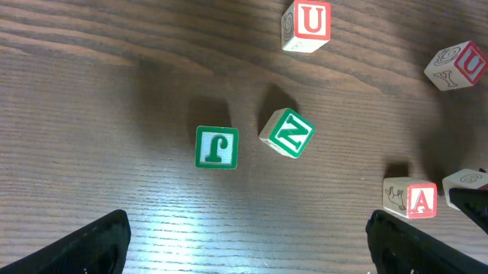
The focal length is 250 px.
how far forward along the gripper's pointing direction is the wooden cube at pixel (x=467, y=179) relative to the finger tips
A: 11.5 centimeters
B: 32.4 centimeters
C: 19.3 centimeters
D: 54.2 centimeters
A
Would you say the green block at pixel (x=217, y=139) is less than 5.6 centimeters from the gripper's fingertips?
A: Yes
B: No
B
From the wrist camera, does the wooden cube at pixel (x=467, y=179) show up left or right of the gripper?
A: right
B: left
A
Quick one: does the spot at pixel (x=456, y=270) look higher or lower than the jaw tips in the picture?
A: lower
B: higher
A
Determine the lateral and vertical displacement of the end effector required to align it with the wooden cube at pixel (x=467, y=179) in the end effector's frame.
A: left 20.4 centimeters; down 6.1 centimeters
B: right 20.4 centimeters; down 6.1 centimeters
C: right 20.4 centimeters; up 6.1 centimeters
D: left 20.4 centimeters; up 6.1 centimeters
B
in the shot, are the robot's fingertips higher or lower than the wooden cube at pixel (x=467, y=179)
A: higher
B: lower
B
